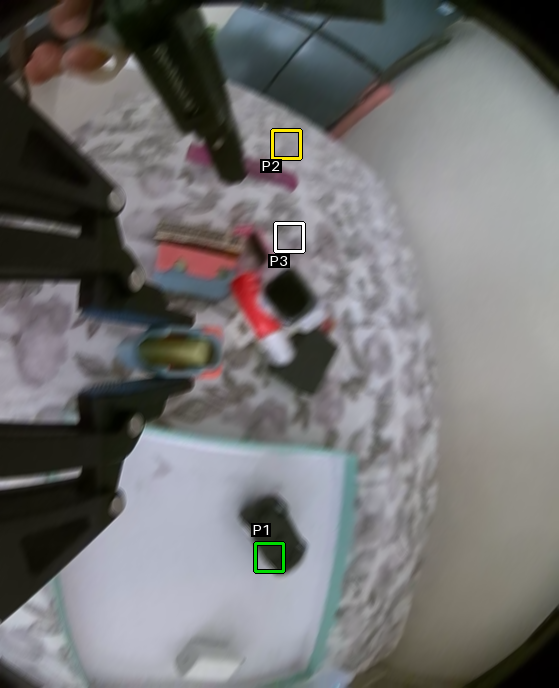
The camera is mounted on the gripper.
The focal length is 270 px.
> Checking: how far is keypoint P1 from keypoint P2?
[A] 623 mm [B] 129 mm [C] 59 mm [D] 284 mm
A
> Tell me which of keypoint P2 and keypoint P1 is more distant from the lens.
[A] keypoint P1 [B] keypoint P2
B
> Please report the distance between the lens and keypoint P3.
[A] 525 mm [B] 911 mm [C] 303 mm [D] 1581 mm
C
